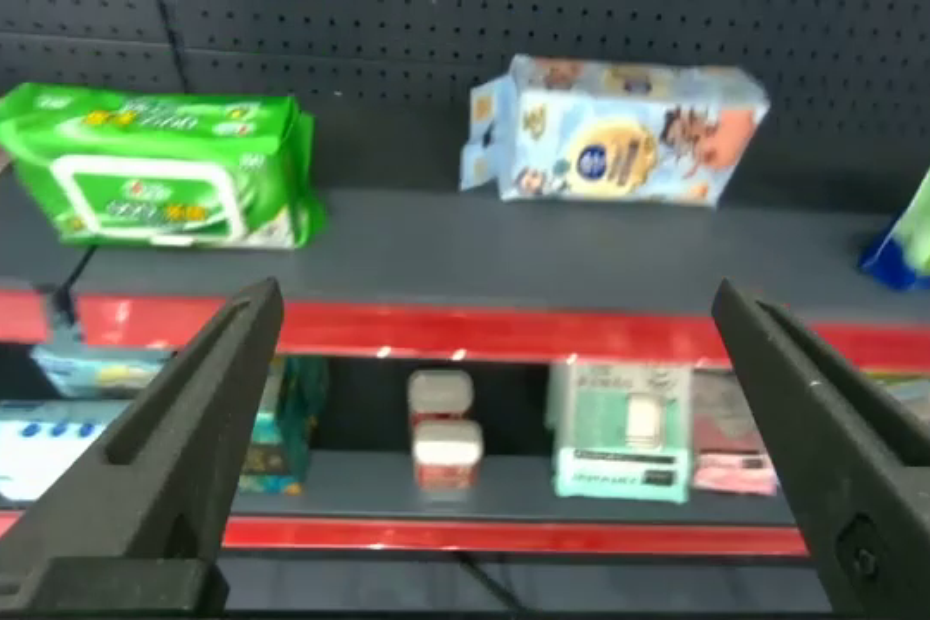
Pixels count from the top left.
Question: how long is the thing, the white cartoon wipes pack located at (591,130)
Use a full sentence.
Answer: The physical length of the white cartoon wipes pack located at (591,130) comes to roughly 23.3 centimeters.

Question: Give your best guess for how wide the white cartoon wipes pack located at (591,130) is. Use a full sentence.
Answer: To fit around the white cartoon wipes pack located at (591,130), the fingers should spread 11.1 centimeters.

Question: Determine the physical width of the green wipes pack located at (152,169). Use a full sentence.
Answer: The estimated width of the green wipes pack located at (152,169) is 10.8 centimeters.

